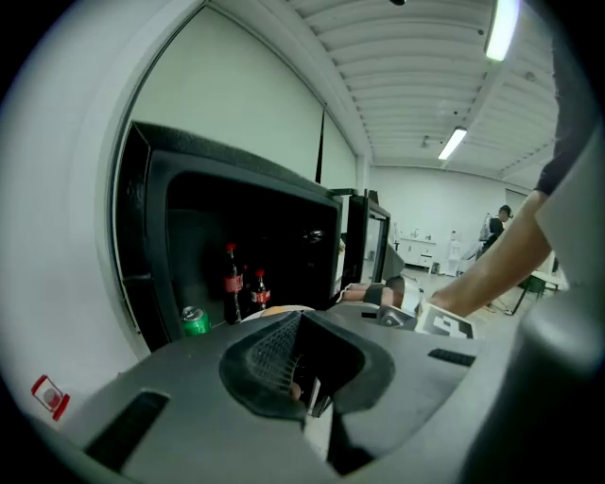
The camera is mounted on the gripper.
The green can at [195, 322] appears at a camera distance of 8.5 in.
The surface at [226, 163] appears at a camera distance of 4.3 in.
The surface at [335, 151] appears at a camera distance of 78.3 in.
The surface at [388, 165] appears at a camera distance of 131.2 in.
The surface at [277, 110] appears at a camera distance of 36.7 in.
